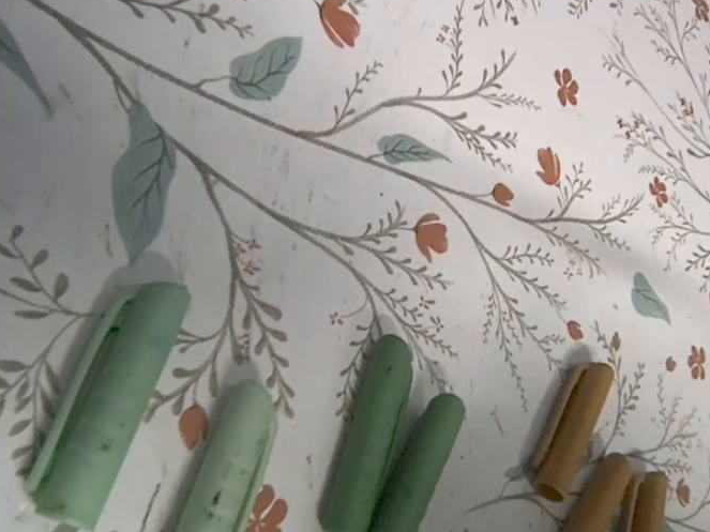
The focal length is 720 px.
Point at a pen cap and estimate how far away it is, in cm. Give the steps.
Position in the image: (105, 403)
Endpoints: (69, 380), (144, 415)
Apparent span = sqrt((144 - 69)^2 + (415 - 380)^2) = 83 px
Real span: about 1.9 cm
Distance from the camera = focal length * real span / apparent span = 720 * 1.9 / 83 = 16.5 cm
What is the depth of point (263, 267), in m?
0.21
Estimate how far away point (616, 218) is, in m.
0.33
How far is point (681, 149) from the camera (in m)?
0.37
